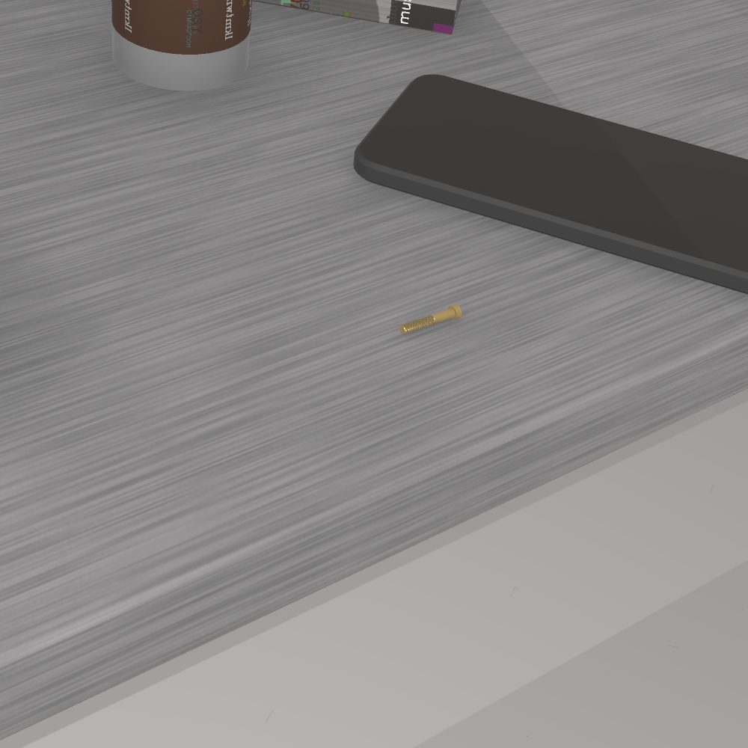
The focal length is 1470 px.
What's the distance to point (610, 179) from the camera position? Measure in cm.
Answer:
51.9 cm
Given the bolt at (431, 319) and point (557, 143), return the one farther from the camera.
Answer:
Point (557, 143)
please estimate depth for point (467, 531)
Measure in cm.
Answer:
166.4 cm
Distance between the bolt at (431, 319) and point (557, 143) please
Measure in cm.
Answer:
11.8 cm
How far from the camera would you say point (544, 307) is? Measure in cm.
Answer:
46.9 cm
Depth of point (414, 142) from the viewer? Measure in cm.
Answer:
52.5 cm
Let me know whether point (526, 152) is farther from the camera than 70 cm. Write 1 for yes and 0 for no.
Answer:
0
